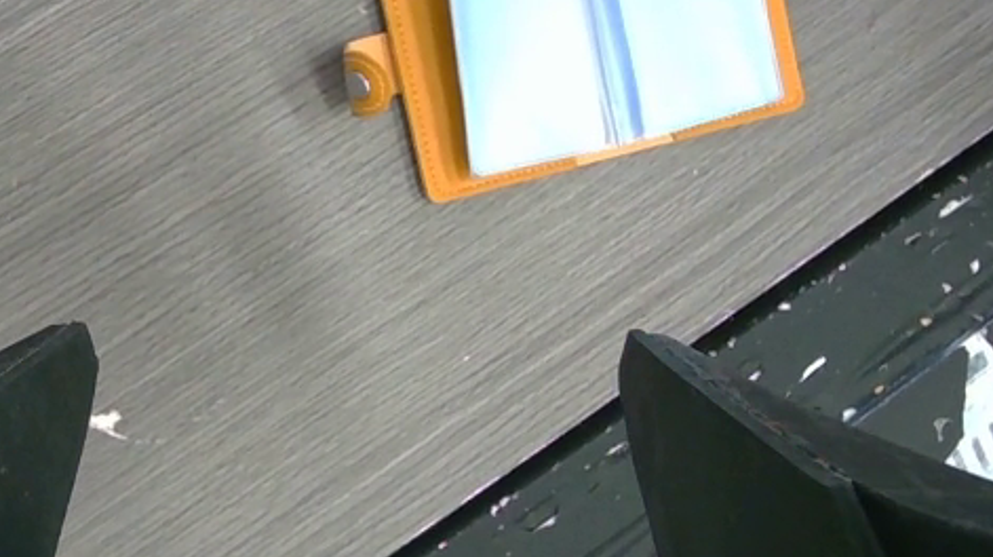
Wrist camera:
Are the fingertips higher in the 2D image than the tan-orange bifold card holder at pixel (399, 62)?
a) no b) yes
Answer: a
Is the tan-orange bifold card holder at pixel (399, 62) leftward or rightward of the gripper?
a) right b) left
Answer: a
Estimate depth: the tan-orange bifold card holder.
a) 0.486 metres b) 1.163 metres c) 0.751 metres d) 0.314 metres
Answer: d
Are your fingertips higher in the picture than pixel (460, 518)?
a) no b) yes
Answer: b
